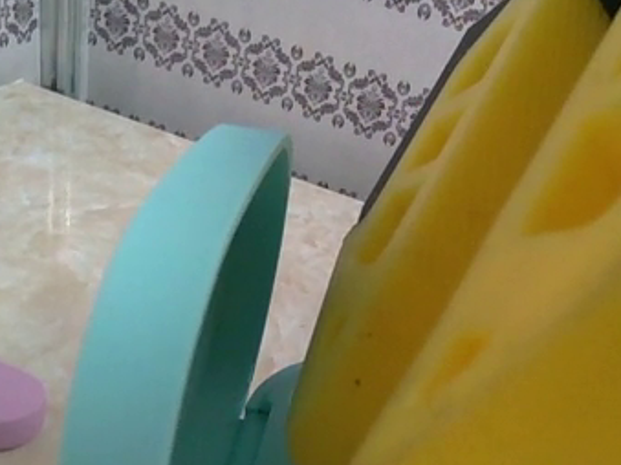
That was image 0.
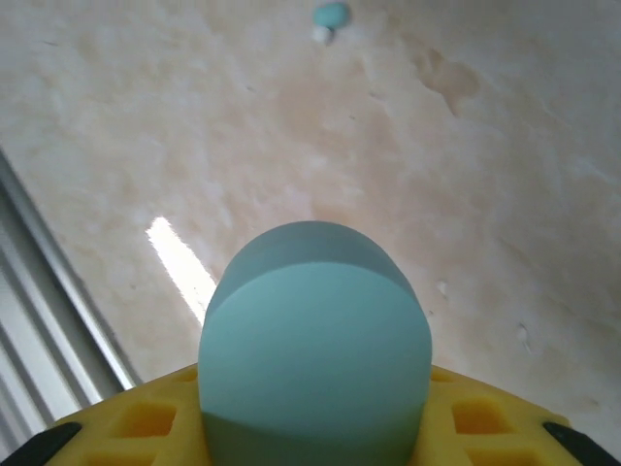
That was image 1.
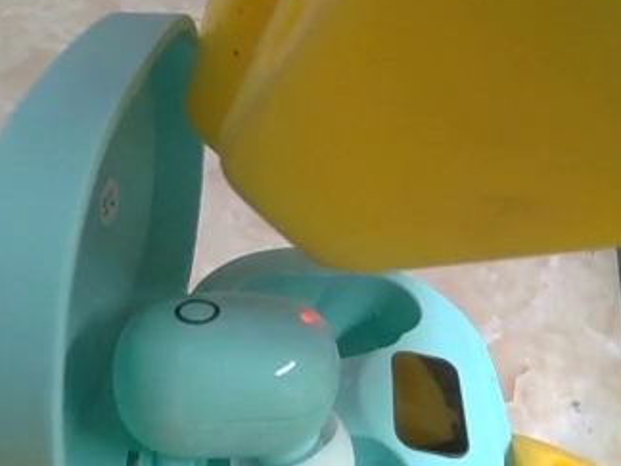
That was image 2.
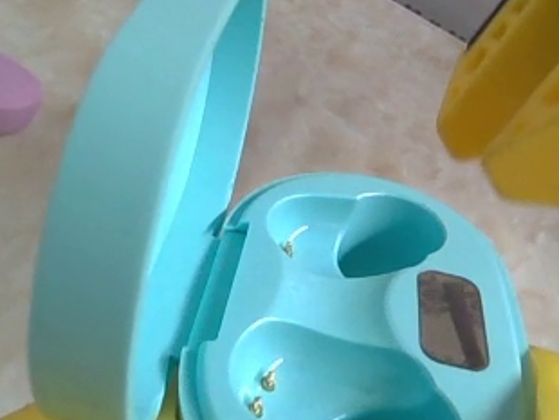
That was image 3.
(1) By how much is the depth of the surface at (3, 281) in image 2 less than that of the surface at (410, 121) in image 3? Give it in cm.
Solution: 51.5
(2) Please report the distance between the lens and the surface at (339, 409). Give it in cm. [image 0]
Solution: 6.5
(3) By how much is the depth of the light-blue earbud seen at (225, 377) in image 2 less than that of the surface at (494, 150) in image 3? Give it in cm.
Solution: 10.3
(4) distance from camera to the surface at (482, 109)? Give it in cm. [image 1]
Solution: 23.2
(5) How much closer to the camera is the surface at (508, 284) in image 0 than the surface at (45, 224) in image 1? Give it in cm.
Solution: 22.9
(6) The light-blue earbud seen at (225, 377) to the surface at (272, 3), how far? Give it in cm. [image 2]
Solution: 4.0
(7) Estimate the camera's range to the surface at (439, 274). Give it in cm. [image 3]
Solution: 8.8
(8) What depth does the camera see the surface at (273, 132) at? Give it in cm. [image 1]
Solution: 25.1
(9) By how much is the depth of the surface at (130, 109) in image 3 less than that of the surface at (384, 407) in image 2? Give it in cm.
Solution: 2.8
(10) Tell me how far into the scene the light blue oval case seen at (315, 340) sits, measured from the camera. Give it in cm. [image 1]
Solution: 5.8
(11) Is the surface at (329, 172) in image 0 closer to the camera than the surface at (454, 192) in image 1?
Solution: no
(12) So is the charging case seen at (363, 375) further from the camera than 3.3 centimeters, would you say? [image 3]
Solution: yes
